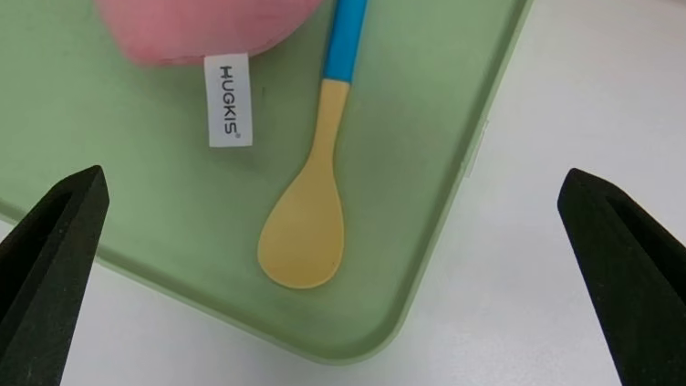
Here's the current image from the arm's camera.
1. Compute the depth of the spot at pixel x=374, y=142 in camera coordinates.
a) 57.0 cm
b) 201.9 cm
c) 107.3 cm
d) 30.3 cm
d
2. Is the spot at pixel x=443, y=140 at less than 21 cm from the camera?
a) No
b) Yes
a
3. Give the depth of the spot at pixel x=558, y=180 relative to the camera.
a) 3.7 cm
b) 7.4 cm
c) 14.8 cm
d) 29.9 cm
d
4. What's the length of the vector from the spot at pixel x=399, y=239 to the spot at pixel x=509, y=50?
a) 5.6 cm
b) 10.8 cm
b
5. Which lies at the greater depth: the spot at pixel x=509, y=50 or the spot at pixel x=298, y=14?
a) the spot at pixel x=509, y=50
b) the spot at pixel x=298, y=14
a
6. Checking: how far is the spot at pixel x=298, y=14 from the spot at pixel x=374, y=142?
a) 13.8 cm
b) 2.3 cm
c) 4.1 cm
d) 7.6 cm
d
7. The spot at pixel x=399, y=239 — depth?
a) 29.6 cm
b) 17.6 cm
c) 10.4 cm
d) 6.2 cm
a
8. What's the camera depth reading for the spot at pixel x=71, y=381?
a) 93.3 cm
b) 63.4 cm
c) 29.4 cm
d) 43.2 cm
c
